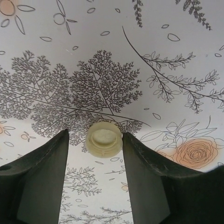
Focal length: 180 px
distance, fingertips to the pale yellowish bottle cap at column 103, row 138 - 8 millimetres
